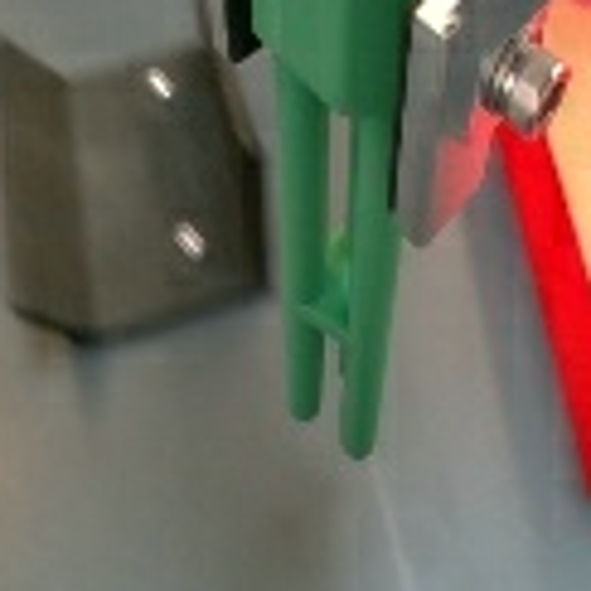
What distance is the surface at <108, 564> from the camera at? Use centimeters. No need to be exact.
29 centimeters
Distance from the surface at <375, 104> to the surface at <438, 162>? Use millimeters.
14 millimeters
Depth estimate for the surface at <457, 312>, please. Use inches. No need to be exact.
13 inches
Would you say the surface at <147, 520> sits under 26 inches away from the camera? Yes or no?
yes
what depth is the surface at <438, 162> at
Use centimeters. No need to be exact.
12 centimeters
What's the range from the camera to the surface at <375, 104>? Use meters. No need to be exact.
0.13 meters
